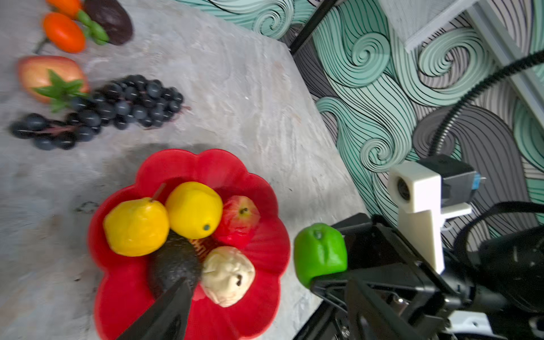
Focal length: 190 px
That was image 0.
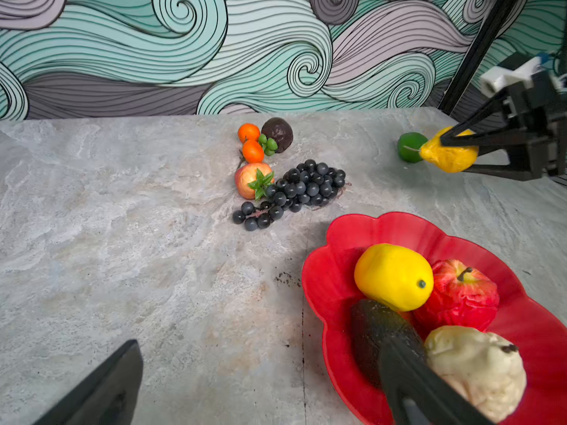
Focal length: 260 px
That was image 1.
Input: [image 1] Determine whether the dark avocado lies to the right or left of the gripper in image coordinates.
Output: Right.
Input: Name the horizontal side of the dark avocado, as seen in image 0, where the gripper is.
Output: Right.
